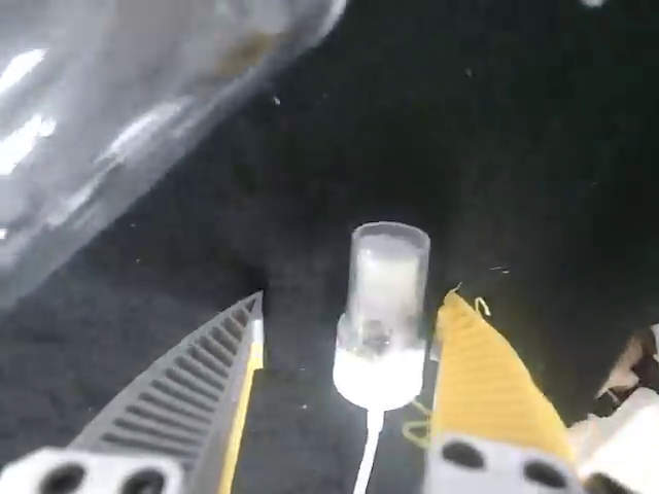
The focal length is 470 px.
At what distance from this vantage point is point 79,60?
94 mm

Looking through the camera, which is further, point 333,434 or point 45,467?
point 333,434

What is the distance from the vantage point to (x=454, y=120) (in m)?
0.107

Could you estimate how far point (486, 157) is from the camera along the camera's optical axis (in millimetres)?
112

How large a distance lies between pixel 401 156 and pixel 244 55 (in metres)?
0.041

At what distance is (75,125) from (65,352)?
62mm

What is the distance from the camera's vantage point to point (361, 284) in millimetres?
109

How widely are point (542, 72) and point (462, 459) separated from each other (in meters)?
0.082

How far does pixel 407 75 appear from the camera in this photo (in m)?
0.102

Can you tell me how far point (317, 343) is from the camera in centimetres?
13.3

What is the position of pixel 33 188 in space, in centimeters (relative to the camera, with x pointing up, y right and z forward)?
(1.2, -6.3, 10.5)

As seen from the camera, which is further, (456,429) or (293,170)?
(293,170)

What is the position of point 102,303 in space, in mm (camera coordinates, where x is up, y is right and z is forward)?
(-16, -55, 120)

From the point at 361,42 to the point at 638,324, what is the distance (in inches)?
4.67

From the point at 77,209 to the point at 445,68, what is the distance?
8.8 cm

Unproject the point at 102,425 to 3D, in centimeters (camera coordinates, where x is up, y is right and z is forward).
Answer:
(-3.2, -3.7, 8.2)

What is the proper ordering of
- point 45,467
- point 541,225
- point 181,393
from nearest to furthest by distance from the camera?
point 45,467 < point 181,393 < point 541,225

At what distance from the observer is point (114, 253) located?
11.4 centimetres

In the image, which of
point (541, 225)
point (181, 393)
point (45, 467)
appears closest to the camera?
point (45, 467)

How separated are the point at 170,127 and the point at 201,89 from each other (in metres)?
0.011

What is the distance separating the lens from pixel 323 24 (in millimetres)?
95

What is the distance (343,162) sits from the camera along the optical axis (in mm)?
109

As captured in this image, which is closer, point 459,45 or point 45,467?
point 45,467
